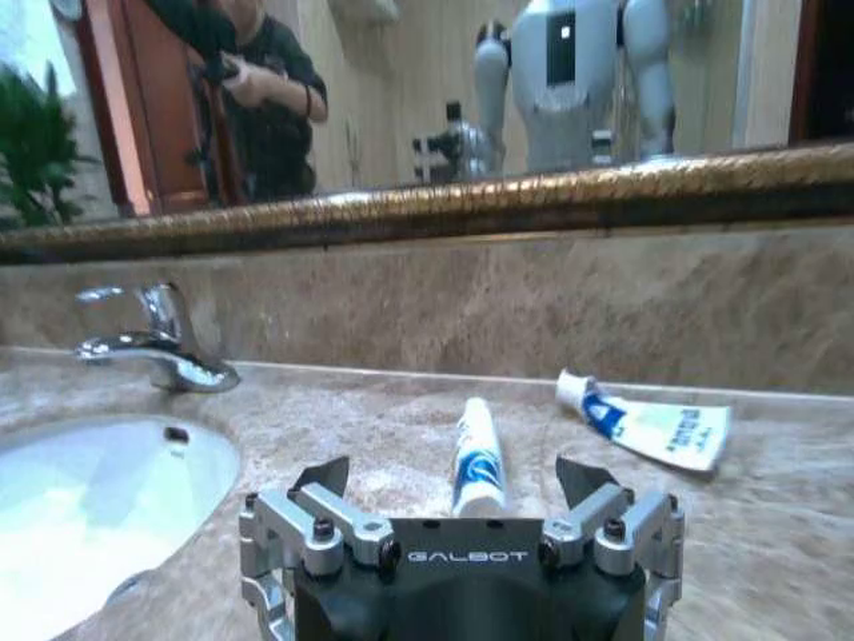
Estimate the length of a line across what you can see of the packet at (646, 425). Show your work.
Real size: about 13.6 cm
Opposite edges: (567, 408), (724, 442)
Apparent size = sqrt((724 - 567)^2 + (442 - 408)^2) = 161 px
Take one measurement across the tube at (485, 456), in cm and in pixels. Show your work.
Real size: about 3.6 cm
Opposite edges: (455, 456), (502, 456)
Apparent size = 502 - 455 = 47 px
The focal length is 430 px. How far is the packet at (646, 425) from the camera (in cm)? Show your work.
Depth = focal length * real size / apparent size = 430 * 13.6 / 161 = 36.3 cm
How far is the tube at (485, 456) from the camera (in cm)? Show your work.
Depth = focal length * real size / apparent size = 430 * 3.6 / 47 = 32.9 cm
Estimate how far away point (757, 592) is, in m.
0.26
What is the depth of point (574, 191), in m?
0.45
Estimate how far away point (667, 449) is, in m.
0.36
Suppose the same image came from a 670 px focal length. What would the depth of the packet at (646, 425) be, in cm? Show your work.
Depth = focal length * real size / apparent size = 670 * 13.6 / 161 = 56.6 cm
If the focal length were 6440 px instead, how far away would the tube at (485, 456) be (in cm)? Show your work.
Depth = focal length * real size / apparent size = 6440 * 3.6 / 47 = 493.3 cm
